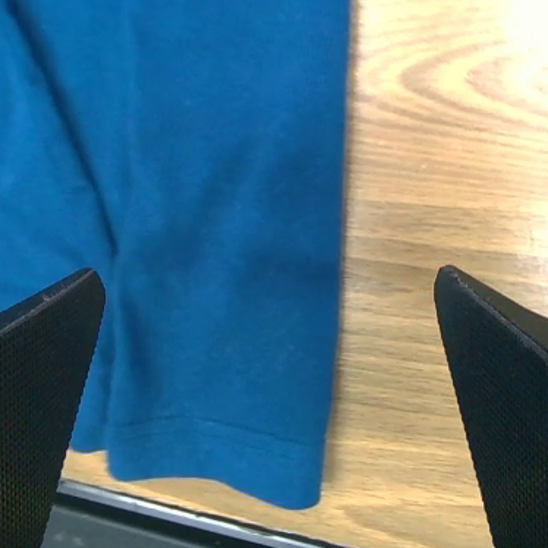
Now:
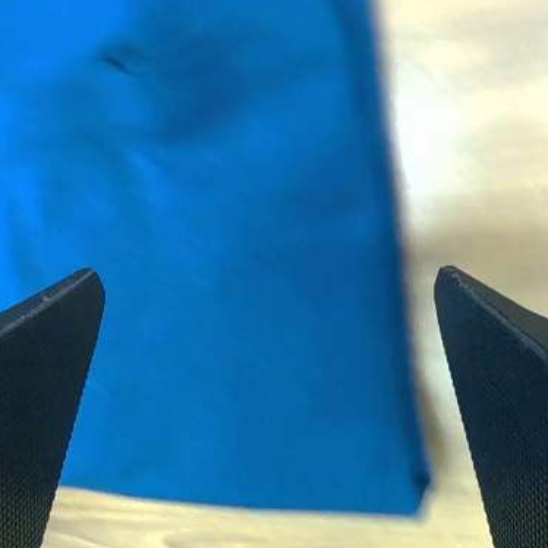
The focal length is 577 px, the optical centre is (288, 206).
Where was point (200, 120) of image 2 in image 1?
out of view
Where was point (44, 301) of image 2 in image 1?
on the gripper
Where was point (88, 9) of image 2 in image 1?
out of view
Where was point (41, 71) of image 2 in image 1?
out of view
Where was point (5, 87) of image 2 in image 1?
out of view
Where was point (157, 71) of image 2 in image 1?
out of view
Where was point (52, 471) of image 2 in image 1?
on the gripper
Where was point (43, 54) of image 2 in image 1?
out of view
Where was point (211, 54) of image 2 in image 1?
out of view
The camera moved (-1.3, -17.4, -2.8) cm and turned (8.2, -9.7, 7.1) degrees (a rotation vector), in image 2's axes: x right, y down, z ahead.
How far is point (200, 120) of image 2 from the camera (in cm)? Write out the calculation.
Match in image 1: out of view, so can't triangulate
Estimated depth ≈ 23.6 cm
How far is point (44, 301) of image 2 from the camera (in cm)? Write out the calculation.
Match in image 1: it moves with the camera, so can't triangulate
Estimated depth ≈ 12.0 cm
